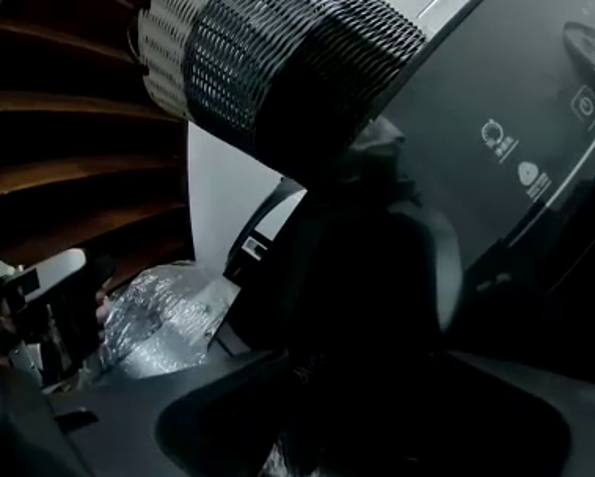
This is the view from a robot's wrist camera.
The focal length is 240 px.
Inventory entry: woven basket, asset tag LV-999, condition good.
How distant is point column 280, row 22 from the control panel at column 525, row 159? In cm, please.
31.5 cm
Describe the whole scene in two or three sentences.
The view is dark and tilted, with large black shapes filling much of the middle and bottom. A woven basket is at the top, and a dark grey surface with white icons, one of them a power symbol, is on the right. On the left are curved brown wooden slats or steps, with crinkled clear plastic below them.
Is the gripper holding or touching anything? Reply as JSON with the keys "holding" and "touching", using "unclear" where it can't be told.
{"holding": "unclear", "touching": "unclear"}
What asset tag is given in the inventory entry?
The asset tag is LV-999.
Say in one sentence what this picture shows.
A dim, tilted close-up shows a woven basket near a dark panel with white symbols, with brown wooden slats or steps and clear plastic wrapping off to the left.
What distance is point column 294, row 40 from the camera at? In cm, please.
24.7 cm
